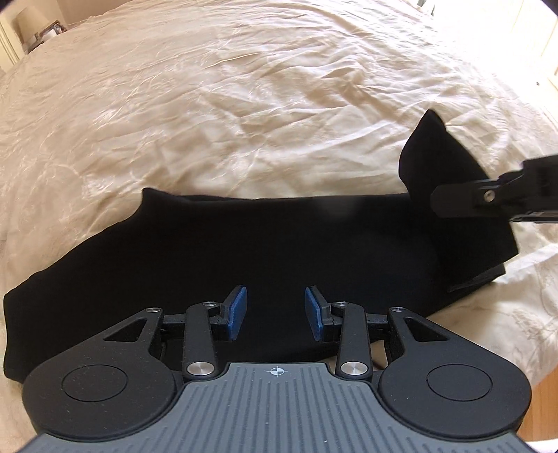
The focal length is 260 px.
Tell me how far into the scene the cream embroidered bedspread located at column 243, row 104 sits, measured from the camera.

It's 321 mm away.

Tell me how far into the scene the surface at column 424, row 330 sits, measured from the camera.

It's 78 mm away.

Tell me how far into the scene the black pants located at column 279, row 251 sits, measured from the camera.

It's 234 mm away.

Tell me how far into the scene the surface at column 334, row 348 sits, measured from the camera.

It's 195 mm away.

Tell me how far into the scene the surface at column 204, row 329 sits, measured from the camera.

It's 81 mm away.

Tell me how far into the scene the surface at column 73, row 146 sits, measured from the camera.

It's 305 mm away.

